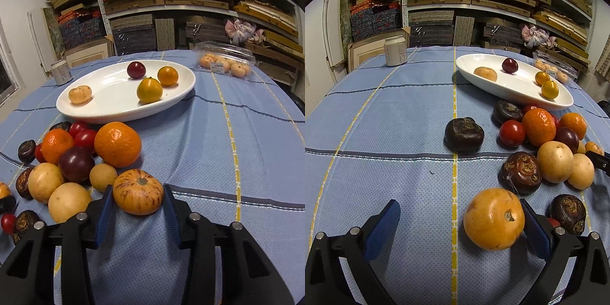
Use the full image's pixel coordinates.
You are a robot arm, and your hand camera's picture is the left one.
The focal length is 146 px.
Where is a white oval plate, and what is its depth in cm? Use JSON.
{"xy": [97, 115], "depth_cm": 16.1}
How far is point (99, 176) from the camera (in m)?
0.13
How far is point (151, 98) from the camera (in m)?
0.20
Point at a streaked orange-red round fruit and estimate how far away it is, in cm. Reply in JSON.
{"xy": [138, 192], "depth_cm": 10.3}
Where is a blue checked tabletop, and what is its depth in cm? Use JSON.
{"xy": [247, 144], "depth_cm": 14.6}
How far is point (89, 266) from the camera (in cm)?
9.3
